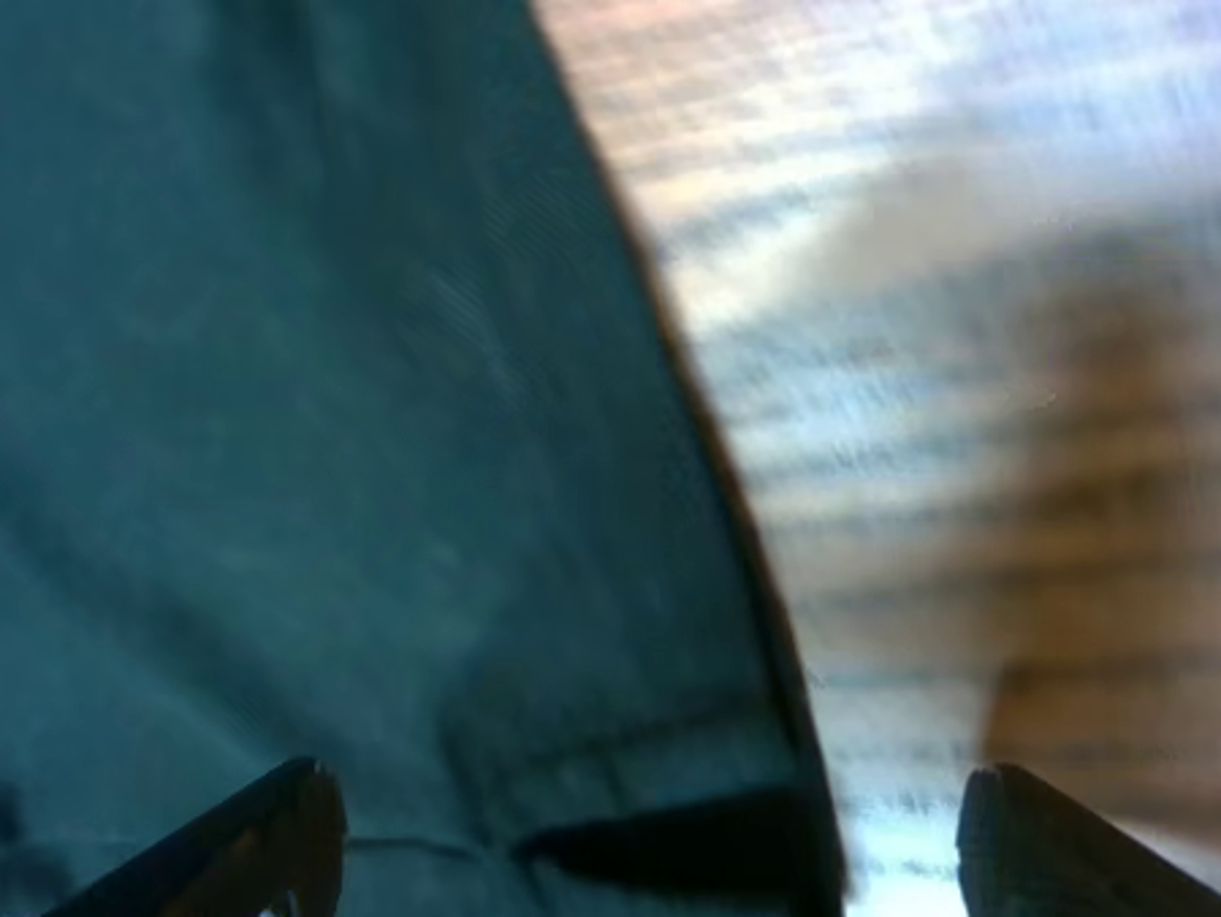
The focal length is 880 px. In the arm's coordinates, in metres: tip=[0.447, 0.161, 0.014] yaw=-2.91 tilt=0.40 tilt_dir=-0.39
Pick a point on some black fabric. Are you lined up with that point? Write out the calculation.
Black fabric: at (256, 500)
Where the gripper would land: (692, 739)
Error right in the image: about -0.066 m
Error up in the image: about 0.026 m
Image right, in the arm's axes = (cos(yaw), sin(yaw)) = (cos(-2.91), sin(-2.91)) = (-0.973, -0.230)
Image up, in the arm's axes = (-sin(yaw), cos(yaw)) = (0.230, -0.973)
Move = error right * image right + error up * image up = -0.066 * (-0.973, -0.230) + 0.026 * (0.230, -0.973) = (0.070, -0.010) m
Goal = tip + move = (0.447, 0.161) + (0.070, -0.010) = (0.517, 0.151) m
Distance to move = sqrt(0.070^2 + (-0.010)^2) = 0.071 m
Lined up (within 0.02 m)? 0.071 >= 0.02, so no
